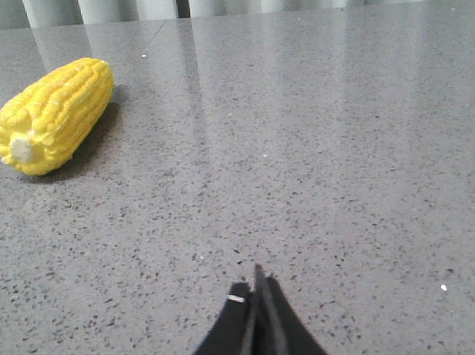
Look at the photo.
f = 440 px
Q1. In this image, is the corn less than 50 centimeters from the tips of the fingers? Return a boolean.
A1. True

